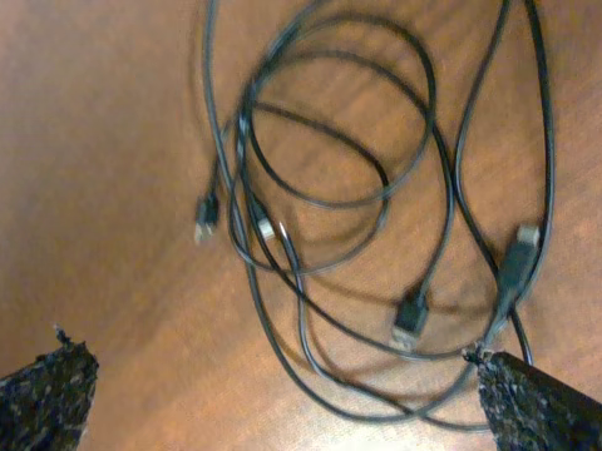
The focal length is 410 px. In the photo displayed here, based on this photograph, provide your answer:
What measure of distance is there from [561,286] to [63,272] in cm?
36.0

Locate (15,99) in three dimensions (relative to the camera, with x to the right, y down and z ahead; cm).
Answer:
(-24.6, -10.9, 34.5)

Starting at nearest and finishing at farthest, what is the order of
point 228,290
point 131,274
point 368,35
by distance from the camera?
1. point 368,35
2. point 228,290
3. point 131,274

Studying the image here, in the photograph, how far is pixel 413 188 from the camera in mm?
212

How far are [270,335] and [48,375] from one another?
188 mm

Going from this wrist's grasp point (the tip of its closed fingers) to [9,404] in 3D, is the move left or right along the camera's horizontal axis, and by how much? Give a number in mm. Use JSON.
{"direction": "left", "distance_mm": 47}

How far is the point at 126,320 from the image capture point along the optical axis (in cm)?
31.7

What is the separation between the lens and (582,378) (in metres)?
0.19

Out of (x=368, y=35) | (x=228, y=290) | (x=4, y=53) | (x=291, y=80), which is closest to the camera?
(x=368, y=35)

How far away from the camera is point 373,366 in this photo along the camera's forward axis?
0.23 m

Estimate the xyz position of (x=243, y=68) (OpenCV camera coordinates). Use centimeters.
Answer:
(-3.5, -9.5, 24.6)

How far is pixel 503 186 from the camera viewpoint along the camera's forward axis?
0.636 ft

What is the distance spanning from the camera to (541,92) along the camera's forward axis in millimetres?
182

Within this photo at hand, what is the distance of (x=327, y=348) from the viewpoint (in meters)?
0.24

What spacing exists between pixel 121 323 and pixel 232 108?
19.3cm

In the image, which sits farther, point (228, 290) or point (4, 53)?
point (4, 53)

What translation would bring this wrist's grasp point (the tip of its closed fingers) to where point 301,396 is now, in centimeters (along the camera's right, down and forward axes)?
(0.2, 7.4, 16.1)

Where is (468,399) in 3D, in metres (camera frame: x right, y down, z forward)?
(0.088, 0.091, 0.213)

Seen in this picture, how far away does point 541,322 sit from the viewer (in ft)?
0.64

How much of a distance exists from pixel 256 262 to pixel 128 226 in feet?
0.38

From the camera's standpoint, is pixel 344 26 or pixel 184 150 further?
pixel 184 150

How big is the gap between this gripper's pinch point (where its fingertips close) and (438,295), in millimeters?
139

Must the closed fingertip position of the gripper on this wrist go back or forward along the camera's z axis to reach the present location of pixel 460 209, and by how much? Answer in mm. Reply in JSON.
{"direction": "forward", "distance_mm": 107}

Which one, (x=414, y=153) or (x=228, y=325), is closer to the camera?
(x=414, y=153)

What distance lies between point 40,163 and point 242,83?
0.21 metres

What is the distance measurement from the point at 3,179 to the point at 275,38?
0.30 m

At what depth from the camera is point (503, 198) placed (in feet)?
0.64
